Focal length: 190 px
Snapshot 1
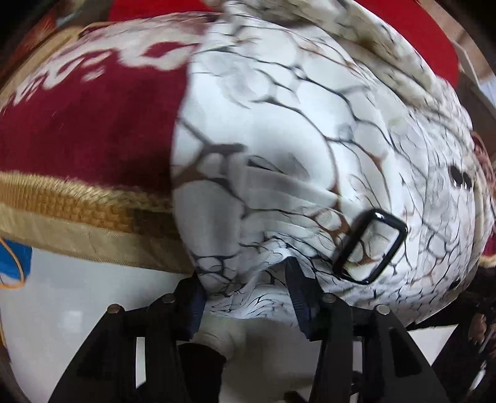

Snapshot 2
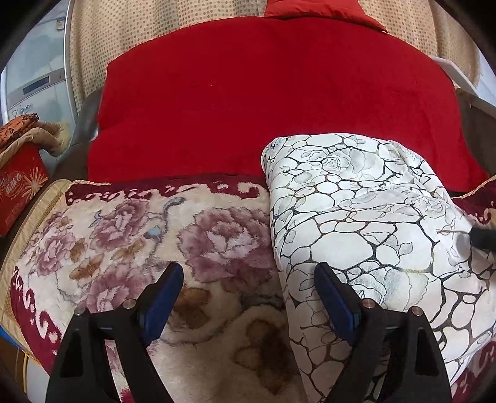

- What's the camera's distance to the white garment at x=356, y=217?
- 12.9 cm.
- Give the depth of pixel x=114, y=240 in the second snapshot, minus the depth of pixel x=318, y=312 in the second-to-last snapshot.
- 19.0 cm.
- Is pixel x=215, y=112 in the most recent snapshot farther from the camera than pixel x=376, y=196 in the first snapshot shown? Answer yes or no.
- Yes.
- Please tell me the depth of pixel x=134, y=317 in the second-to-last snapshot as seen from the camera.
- 5.9 cm.
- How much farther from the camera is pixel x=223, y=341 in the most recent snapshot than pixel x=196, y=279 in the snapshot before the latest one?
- 6.4 cm.
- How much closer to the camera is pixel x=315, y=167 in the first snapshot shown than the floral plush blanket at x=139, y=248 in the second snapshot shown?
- 17.6 cm.
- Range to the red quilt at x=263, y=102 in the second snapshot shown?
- 39.4 cm.
